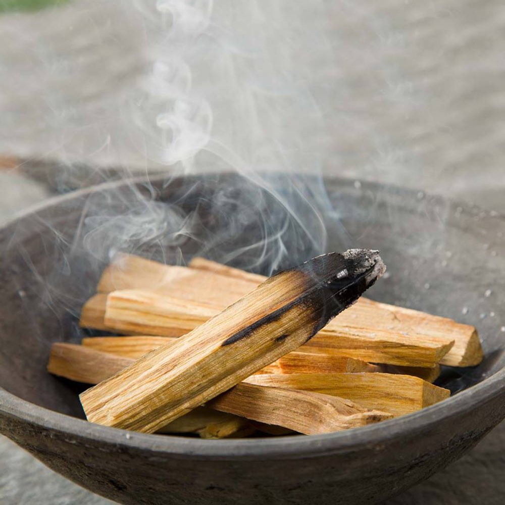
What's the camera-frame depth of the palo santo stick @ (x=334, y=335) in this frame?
0.269 m
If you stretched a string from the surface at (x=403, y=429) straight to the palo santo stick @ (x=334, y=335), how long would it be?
0.058 m
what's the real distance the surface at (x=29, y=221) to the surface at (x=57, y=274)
0.019 m
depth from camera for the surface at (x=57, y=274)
0.315 m
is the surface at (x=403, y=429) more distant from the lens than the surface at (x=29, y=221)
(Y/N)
N
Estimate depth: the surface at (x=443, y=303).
0.311 m
